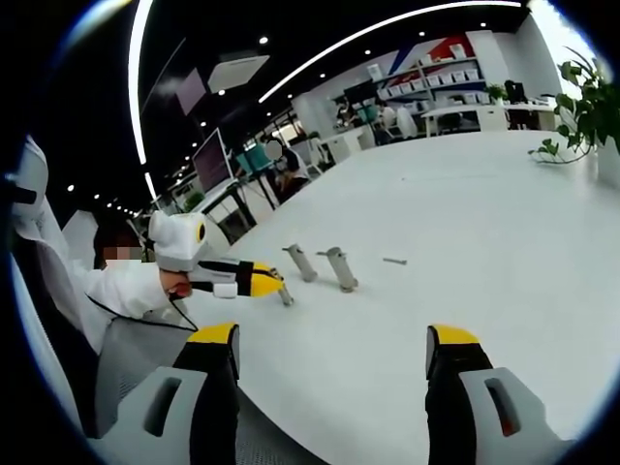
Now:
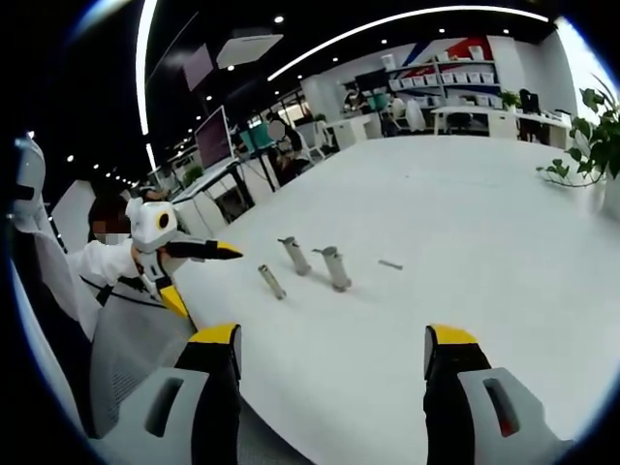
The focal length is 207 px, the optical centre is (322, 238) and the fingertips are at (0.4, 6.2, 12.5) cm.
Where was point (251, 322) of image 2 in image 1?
[259, 330]
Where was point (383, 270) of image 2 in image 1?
[388, 266]
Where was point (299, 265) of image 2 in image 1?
[306, 272]
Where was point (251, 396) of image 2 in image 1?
[260, 402]
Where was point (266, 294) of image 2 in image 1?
[274, 302]
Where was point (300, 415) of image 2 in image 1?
[312, 417]
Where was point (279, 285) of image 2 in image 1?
[286, 291]
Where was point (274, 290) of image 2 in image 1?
[282, 297]
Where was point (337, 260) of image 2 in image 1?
[341, 259]
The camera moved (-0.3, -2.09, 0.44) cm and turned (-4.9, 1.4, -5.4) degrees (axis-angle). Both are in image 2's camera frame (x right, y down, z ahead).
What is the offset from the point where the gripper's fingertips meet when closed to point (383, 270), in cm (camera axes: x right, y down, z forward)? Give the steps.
In image 1: (388, 266)
Lens distortion: small
With the camera's turn undone = (388, 266) rotated by (4.9, -1.4, 5.4) degrees = (380, 254)
Shift in y = 254 - 270 = -16 px
Pixels from centre = 254 - 238 = 16 px
Depth = (focal length * move down - pixels from centre * move ahead) / shift = (207 * (-2.09) - 16 * 0.44) / (-16) = (-432.63 - 7.04) / (-16) = -439.67 / (-16) = 27.5 cm
Right of the camera ≈ 8.4 cm
Down from the camera ≈ 4.4 cm
From the fingertips = (right, down, depth) - fingertips = (8.4, 4.4, 27.5) - (0.4, 6.2, 12.5) = (8.0, -1.8, 15.0) cm
Between the fingers? no
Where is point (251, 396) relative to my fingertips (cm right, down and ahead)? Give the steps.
In image 1: (260, 402)
Lens distortion: too large to triangulate
Depth ≈ 17.5 cm
Right of the camera ≈ -8.2 cm
Down from the camera ≈ 18.2 cm
From the fingertips = (right, down, depth) - fingertips = (-8.2, 18.2, 17.5) - (0.4, 6.2, 12.5) = (-8.6, 12.0, 5.0) cm
Between the fingers? no
